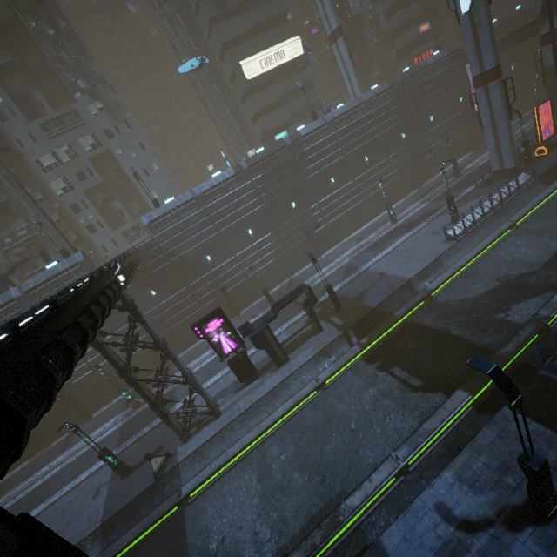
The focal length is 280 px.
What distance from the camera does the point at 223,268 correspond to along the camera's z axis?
30.8m

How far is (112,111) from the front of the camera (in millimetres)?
36281

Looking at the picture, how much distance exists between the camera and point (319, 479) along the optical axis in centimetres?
1327

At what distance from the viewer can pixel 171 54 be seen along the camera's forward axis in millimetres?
57625

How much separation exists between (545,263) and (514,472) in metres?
14.5

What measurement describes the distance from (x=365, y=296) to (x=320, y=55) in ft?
177

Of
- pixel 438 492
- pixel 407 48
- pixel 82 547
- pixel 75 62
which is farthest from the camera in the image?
pixel 407 48

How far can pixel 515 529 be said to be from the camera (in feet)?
27.1

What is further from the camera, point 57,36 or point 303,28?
point 303,28

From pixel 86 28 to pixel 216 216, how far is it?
55.8 meters

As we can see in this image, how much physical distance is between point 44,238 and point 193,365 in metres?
25.4

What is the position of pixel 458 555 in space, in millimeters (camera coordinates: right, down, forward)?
(5404, 8336, 8375)

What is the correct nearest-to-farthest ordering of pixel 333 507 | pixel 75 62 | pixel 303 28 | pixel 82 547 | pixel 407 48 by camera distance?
pixel 333 507 < pixel 82 547 < pixel 75 62 < pixel 407 48 < pixel 303 28

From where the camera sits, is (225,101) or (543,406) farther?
(225,101)

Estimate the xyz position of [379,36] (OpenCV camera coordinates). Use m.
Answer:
(16.24, -39.16, 45.00)

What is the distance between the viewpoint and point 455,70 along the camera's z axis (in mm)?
38062

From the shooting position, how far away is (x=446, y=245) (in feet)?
75.8

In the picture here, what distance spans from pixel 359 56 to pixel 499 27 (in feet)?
63.9

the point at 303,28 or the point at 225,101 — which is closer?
the point at 225,101

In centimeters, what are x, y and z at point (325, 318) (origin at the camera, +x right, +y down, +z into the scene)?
(379, 329, 2264)

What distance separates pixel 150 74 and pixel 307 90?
35.5 metres

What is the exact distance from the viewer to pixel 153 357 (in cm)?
2981

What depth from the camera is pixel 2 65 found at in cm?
3203
